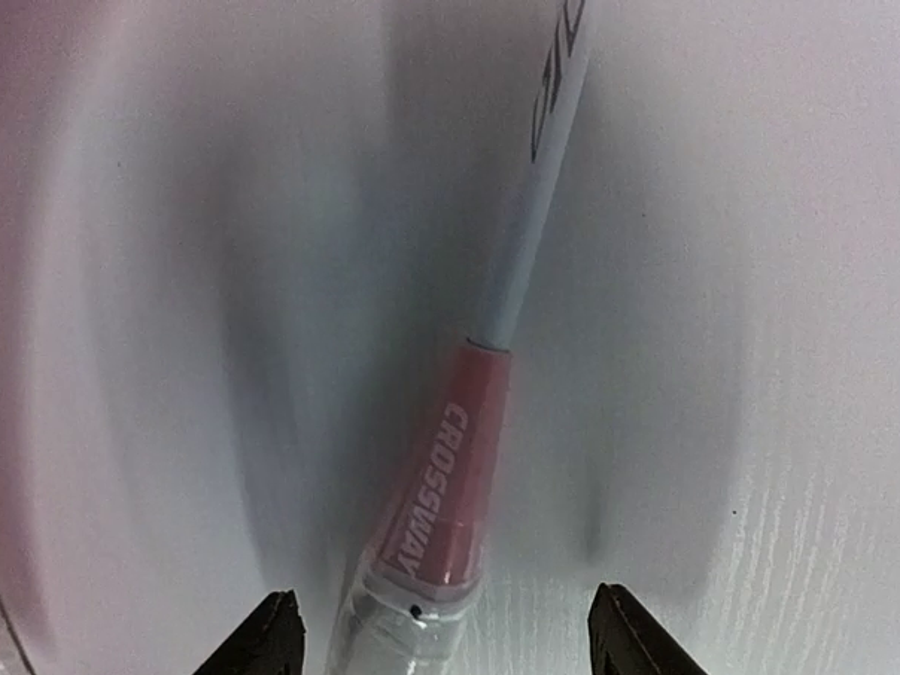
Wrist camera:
Q1. How far in the gripper's pointing direction does the pink CROSSWAY cone @ <435, 492> lie beyond the fingertips, in cm?
A1. 1.5

Q2. I'm trying to aim at the pink CROSSWAY cone @ <435, 492> — tell me the sideways and up/down shift. Answer in cm. Count right and up as positive.
A2. (-0.1, 2.1)

